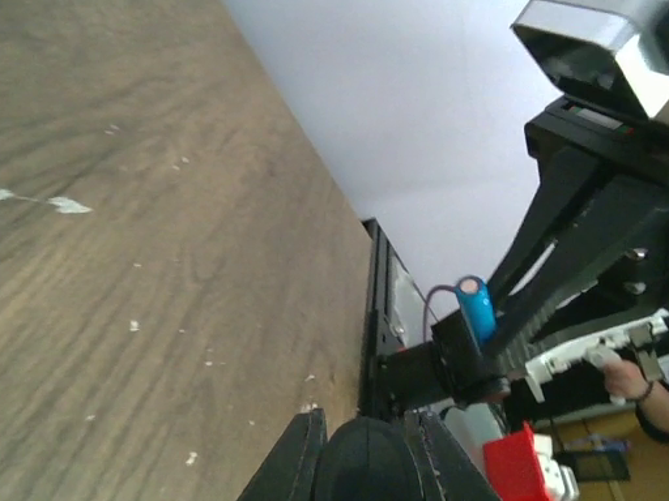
1. I need to know which of pixel 259,358 and pixel 254,202 is farther from the camera.
pixel 254,202
2. If I'm looking through this camera, how far away is pixel 633,495 in cm? Digits only.
311.1
3. I need to know if pixel 50,435 is closer than 52 cm to the camera. Return a boolean.
True
4. How far away from the viewer does pixel 229,354 sit in cm? Digits only.
34.3
5. Is pixel 640,453 at less than 100 cm from the camera? Return a boolean.
False
6. Tell me the distance from the viewpoint to pixel 363,373. Use cm. Digits only.
52.1
